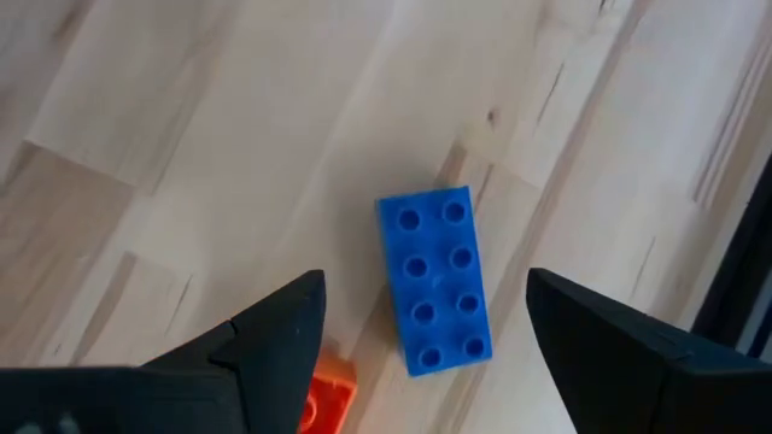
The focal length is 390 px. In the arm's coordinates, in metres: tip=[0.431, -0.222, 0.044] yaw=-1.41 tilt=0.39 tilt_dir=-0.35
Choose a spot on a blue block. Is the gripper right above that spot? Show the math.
Blue block: at (427, 218)
Going straight down, the gripper lands at: (407, 269)
Gap right in the picture: about 0.007 m
Gap up in the picture: about 0.018 m
Picture right, in the arm's axes = (cos(yaw), sin(yaw)) = (cos(-1.41), sin(-1.41)) = (0.160, -0.987)
Picture up, in the arm's axes = (-sin(yaw), cos(yaw)) = (0.987, 0.160)
Move = gap right * picture right + gap up * picture up = 0.007 * (0.160, -0.987) + 0.018 * (0.987, 0.160) = (0.019, -0.004) m
Goal = tip + move = (0.431, -0.222) + (0.019, -0.004) = (0.450, -0.226) m
Distance to move = sqrt(0.019^2 + (-0.004)^2) = 0.019 m
Lined up (within 0.02 m)? 0.019 < 0.02, so yes
